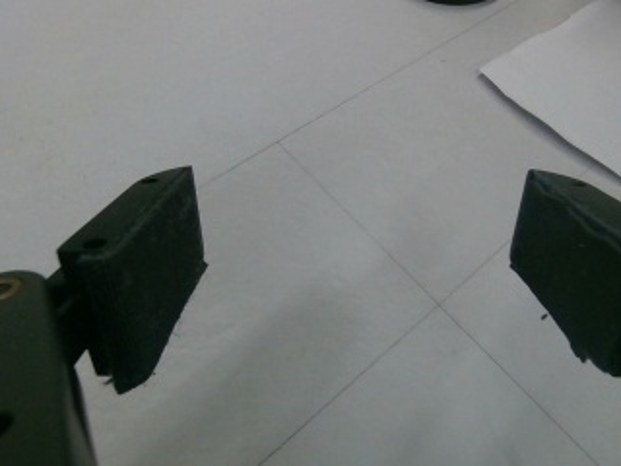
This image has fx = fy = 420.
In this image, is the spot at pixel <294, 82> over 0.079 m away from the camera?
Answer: Yes
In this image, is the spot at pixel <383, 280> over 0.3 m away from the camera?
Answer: No
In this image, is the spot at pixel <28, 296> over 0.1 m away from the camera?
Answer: No
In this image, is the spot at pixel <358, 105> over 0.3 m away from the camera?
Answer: No
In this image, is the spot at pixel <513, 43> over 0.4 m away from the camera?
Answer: No
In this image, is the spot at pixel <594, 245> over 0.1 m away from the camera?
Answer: No
